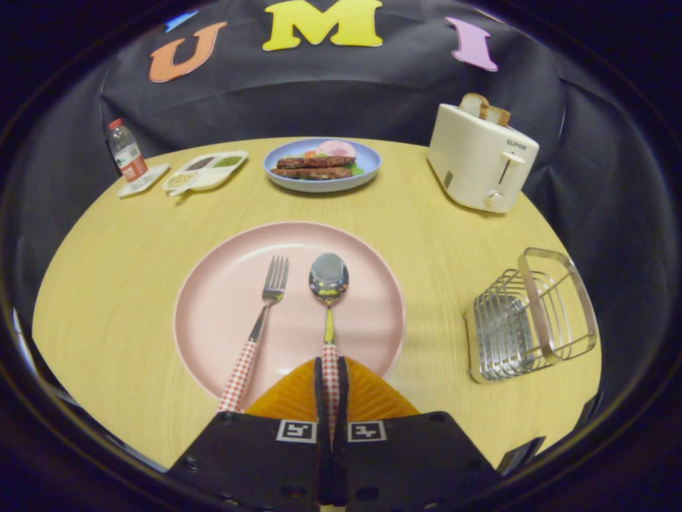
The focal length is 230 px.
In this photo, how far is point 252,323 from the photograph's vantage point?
0.591ft

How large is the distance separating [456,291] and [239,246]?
234mm

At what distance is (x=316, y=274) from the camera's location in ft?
0.645

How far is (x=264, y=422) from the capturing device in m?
0.059

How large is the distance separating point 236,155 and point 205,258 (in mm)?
340

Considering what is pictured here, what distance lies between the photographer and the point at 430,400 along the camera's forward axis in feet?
0.454

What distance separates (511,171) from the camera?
0.236m

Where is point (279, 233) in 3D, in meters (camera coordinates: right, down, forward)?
(-0.066, -0.028, 0.240)

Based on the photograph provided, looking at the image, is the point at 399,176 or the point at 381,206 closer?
the point at 381,206

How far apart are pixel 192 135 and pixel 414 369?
2.882ft

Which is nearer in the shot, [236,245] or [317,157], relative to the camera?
[236,245]

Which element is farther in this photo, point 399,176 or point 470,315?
point 399,176

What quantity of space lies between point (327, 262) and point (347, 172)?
0.600 ft

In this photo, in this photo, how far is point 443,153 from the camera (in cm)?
34.1

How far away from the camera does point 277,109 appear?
51.3cm

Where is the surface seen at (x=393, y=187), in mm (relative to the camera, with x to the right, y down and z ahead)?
(88, -132, 363)

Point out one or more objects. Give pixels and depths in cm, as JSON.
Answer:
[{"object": "spoon", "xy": [328, 299], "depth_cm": 19.1}]

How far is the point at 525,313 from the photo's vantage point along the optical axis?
17.7 cm
